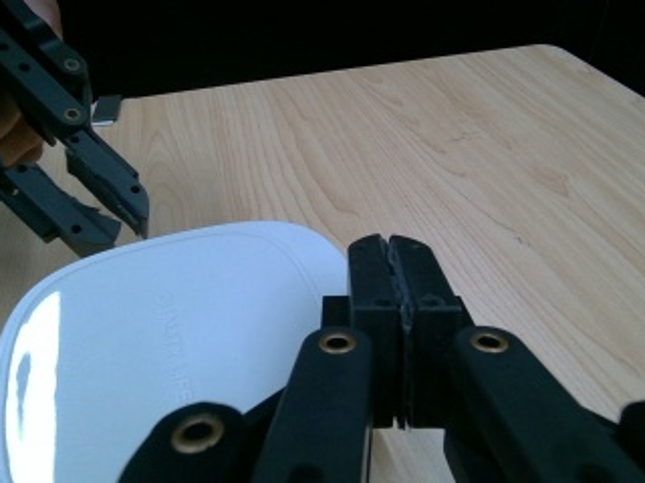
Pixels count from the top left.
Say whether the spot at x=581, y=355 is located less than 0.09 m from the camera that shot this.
Nope.
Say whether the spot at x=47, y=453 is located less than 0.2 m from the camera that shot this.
Yep.
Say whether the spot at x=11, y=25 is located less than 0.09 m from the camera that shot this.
Nope.
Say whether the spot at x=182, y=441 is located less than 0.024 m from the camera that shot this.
Nope.
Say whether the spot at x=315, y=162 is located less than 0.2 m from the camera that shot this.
Nope.
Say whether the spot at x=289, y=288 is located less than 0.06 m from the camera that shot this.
Nope.
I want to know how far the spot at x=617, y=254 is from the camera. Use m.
0.275 m.
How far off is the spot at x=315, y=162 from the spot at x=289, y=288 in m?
0.260 m.
